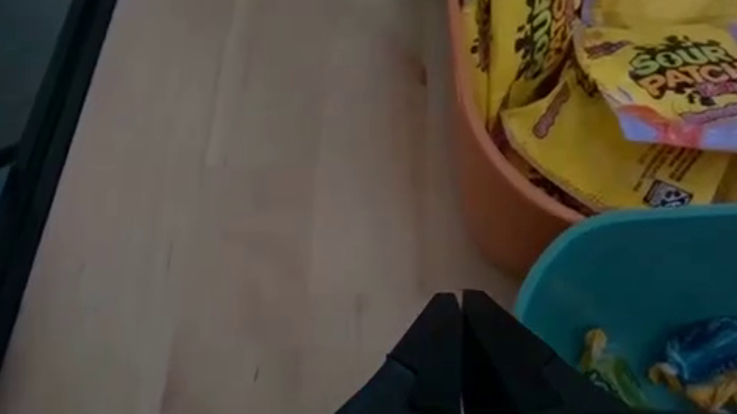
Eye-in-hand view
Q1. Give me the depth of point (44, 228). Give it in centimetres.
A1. Maybe 20.2 cm.

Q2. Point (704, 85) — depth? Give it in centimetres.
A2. Depth: 16.4 cm.

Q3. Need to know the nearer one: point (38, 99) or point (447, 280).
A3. It looks like point (447, 280) is nearer.

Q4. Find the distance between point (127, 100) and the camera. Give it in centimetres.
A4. Maybe 22.8 cm.

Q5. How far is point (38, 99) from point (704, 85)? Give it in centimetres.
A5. Roughly 26.2 cm.

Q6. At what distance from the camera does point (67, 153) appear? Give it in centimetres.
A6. I'd say 21.7 cm.

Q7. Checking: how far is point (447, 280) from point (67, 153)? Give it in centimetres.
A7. It comes to 16.4 cm.

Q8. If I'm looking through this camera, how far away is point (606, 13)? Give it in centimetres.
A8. 20.2 cm.

